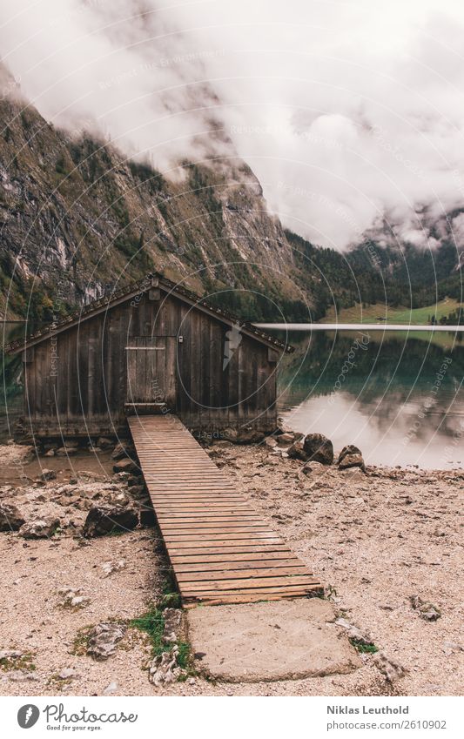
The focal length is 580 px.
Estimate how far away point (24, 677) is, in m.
6.633
